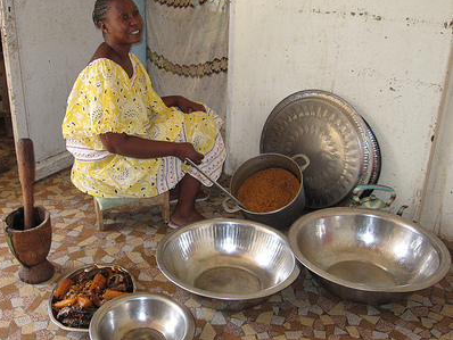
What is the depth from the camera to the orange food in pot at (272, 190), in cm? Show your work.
Edges: (237, 190), (299, 190)
Real span across the line of sight ≈ 32.1 cm
Span in pixels = 299 − 237 = 62 px
Focal length ≈ 530 px
Distance from the camera = focal length × real span ÷ span in pixels = 530 × 32.1 ÷ 62 = 274.4 cm
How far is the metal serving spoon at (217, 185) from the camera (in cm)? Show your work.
Edges: (185, 158), (249, 212)
Real span across the line of sight ≈ 41.2 cm
Span in pixels = √((249 − 185)² + (212 − 158)²) = 84 px
Distance from the camera = focal length × real span ÷ span in pixels = 530 × 41.2 ÷ 84 = 260.0 cm
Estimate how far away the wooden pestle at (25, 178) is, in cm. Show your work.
Edges: (24, 138), (31, 228)
Real span across the line of sight ≈ 38.7 cm
Span in pixels = √((31 − 24)² + (228 − 138)²) = 90 px
Distance from the camera = focal length × real span ÷ span in pixels = 530 × 38.7 ÷ 90 = 227.9 cm
